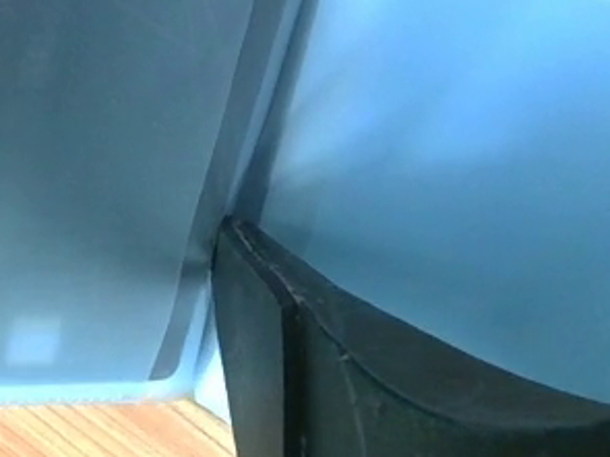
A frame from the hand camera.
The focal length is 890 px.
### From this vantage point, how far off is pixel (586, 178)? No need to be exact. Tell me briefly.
Pixel (586, 178) appears at a camera distance of 122 mm.

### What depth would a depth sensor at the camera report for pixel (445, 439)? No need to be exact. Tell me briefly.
The depth of pixel (445, 439) is 63 mm.

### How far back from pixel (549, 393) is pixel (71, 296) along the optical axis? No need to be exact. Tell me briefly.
Seen from the camera, pixel (71, 296) lies further off than pixel (549, 393) by about 52 mm.

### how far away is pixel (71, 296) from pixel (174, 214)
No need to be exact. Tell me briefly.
The Euclidean distance from pixel (174, 214) to pixel (71, 296) measures 21 mm.

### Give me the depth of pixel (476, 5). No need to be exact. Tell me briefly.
The distance between the lens and pixel (476, 5) is 118 mm.

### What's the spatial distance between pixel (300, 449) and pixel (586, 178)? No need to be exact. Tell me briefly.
The Euclidean distance from pixel (300, 449) to pixel (586, 178) measures 51 mm.

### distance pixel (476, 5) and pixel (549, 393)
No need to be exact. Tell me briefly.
The Euclidean distance from pixel (476, 5) to pixel (549, 393) measures 53 mm.

